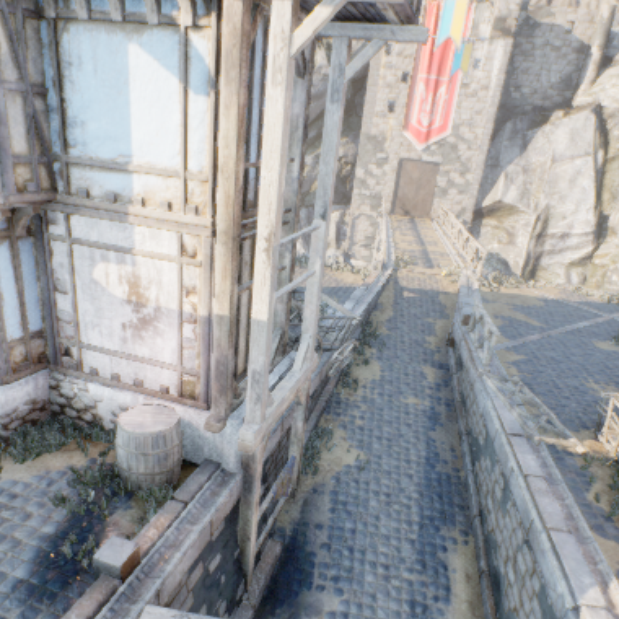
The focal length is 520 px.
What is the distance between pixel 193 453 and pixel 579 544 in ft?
20.6

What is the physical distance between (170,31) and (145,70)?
0.59 metres

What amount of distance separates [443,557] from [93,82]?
10671mm

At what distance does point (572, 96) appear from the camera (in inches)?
1582

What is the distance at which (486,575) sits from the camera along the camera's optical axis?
9.96m

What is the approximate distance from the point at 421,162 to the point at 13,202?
35921 millimetres

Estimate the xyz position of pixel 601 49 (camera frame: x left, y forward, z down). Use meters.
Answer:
(-19.89, 38.85, -17.29)

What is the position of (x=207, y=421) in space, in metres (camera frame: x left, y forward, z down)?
(1.62, 8.05, 1.81)

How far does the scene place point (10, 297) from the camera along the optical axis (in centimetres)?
840

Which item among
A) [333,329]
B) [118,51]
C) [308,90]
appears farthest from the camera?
[333,329]

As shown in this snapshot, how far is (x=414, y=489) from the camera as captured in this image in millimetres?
12268

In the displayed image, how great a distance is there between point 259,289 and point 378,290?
1331cm

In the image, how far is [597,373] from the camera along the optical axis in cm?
1459

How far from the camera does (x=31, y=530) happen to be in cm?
676

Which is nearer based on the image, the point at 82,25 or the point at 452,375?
the point at 82,25

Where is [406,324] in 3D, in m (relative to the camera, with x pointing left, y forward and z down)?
(-3.58, 19.55, 0.71)

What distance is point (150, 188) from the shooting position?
7.75m

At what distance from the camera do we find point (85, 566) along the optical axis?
627cm

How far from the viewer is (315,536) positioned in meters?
10.8

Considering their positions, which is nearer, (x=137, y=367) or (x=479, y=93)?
(x=137, y=367)

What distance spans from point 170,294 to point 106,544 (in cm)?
375

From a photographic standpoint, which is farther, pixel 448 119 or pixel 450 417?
pixel 448 119

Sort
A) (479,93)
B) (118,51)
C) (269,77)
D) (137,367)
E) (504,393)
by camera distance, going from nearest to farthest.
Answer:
(269,77) → (118,51) → (137,367) → (504,393) → (479,93)
